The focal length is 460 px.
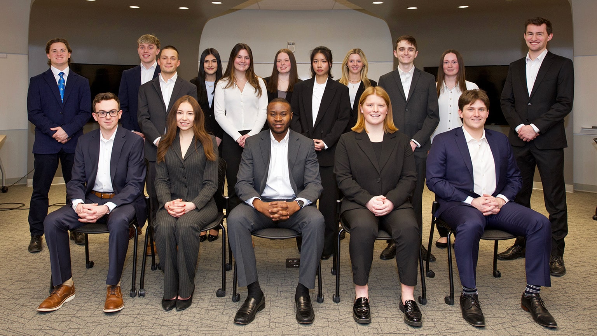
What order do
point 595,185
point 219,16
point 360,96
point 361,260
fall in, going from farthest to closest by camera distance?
point 219,16 → point 595,185 → point 360,96 → point 361,260

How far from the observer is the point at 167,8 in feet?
26.1

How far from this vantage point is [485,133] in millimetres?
3473

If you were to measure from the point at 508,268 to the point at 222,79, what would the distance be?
10.2ft

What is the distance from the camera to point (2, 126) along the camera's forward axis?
775 centimetres

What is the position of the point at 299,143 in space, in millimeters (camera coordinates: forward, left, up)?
(3523, -5, 186)

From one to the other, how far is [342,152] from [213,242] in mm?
1937

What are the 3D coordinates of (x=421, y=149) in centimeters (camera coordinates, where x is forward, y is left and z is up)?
(408, -110, 17)

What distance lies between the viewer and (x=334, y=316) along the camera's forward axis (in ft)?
9.98

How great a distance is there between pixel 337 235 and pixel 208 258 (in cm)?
120

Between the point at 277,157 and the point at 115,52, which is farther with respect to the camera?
the point at 115,52

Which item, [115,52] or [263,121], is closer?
[263,121]

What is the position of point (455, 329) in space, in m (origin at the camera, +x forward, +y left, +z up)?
(2.85, -0.98, -1.01)

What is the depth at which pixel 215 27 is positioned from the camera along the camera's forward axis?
9.37 m

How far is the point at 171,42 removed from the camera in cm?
876

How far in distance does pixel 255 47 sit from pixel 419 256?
7.18 m

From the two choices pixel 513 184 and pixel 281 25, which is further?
pixel 281 25

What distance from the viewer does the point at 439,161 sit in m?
3.41

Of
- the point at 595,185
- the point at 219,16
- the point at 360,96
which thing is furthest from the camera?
the point at 219,16

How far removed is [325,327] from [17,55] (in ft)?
24.7

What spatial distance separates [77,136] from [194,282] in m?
1.92

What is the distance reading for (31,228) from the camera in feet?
14.3

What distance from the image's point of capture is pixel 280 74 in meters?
4.59
